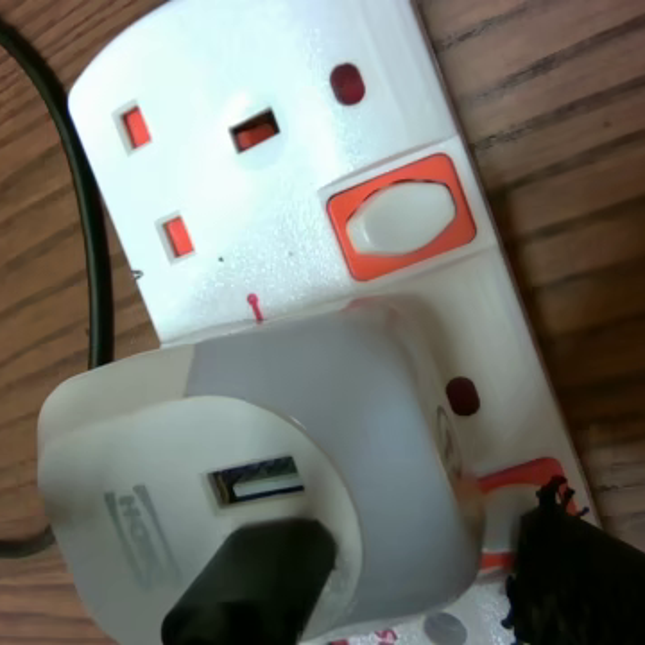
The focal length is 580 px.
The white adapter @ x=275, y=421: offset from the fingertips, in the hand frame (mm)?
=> Right by 5 mm; up by 29 mm; back by 11 mm.
